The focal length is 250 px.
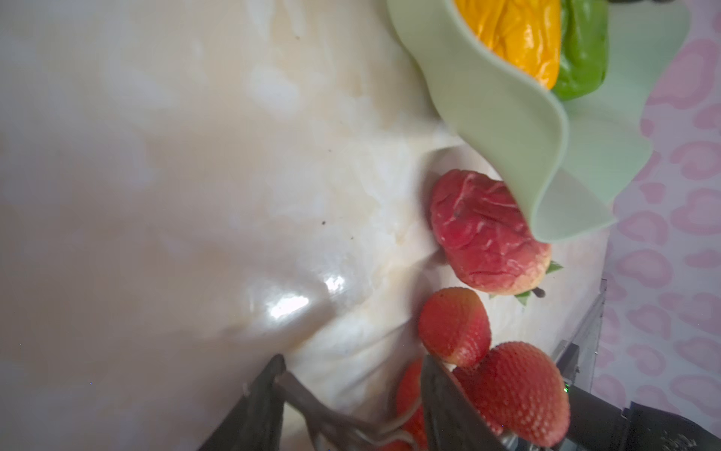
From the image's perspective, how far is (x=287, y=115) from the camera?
85 millimetres

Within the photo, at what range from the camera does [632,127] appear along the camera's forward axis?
144 mm

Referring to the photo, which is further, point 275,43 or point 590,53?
point 590,53

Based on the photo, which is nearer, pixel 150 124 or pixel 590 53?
pixel 150 124

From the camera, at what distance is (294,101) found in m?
0.085

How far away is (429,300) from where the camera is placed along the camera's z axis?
138 mm

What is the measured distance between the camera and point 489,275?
0.118 meters

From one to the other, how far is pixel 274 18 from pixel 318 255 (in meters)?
0.075

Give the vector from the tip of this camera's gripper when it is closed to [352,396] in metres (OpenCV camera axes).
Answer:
(0.001, 0.027, 0.029)

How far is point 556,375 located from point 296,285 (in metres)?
0.121

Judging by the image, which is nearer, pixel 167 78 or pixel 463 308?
pixel 167 78

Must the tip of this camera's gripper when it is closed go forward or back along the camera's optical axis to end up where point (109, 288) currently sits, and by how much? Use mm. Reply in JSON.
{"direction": "back", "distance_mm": 29}

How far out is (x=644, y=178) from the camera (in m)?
0.460

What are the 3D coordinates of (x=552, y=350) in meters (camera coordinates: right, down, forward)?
(0.272, 0.159, 0.341)

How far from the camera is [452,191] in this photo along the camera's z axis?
0.396ft

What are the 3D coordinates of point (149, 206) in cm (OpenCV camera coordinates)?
(-5.4, -0.5, 6.7)

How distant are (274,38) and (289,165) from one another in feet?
0.119

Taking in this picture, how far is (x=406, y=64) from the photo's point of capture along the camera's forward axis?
0.111 metres

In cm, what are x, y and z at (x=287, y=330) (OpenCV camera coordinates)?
(-2.5, 3.8, 9.7)

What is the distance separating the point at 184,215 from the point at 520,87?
8.8 centimetres

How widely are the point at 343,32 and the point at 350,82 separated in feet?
0.052

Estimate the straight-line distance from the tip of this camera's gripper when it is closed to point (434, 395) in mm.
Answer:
31

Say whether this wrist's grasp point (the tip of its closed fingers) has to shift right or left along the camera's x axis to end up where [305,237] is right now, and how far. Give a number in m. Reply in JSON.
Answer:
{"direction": "left", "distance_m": 0.017}

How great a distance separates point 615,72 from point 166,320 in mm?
248

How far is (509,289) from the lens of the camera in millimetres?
120

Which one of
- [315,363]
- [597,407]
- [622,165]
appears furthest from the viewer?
[597,407]

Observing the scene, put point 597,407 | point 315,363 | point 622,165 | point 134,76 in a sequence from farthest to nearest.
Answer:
1. point 597,407
2. point 622,165
3. point 315,363
4. point 134,76
